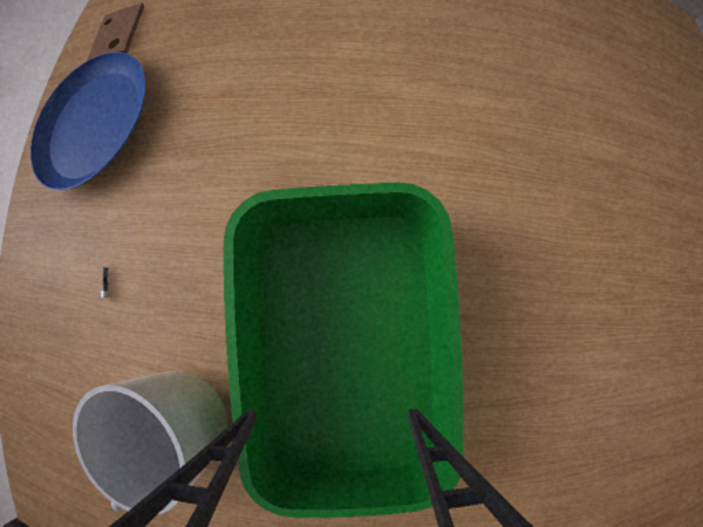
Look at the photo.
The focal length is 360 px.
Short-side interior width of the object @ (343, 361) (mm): 130
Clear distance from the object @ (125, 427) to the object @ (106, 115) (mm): 190
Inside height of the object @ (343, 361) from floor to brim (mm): 61
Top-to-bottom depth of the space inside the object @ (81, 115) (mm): 17
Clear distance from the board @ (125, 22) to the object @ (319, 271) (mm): 287
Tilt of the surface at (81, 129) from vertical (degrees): 90
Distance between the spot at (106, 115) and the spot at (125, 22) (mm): 142
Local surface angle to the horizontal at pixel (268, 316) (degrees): 0
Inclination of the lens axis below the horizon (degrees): 83
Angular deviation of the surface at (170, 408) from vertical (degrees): 1
